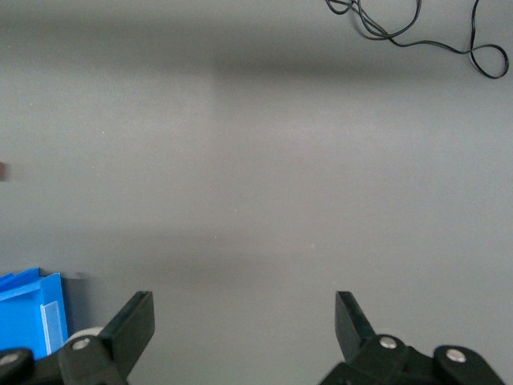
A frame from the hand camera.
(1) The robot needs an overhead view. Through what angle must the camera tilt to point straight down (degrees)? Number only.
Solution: 7
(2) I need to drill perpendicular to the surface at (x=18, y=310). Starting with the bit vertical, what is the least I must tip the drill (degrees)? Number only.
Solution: 2
